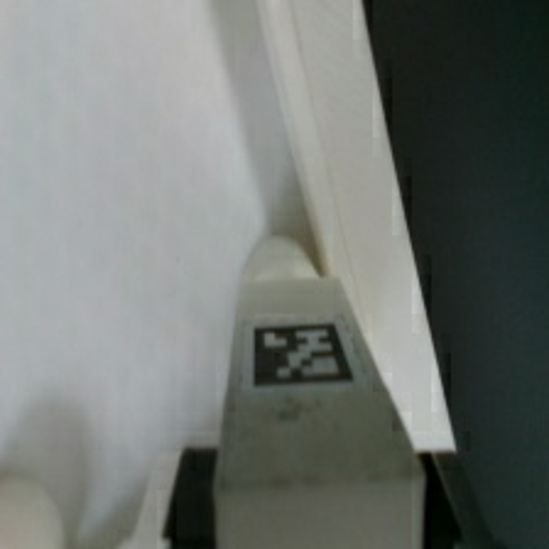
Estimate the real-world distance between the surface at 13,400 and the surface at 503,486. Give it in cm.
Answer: The distance is about 21.2 cm.
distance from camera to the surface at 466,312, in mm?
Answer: Around 169 mm.
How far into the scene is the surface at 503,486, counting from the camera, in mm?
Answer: Maybe 182 mm.
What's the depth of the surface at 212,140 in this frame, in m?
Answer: That's 0.146 m.
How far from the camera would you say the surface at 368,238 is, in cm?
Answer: Roughly 13.2 cm from the viewpoint.
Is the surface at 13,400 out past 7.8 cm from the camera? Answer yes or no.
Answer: Yes
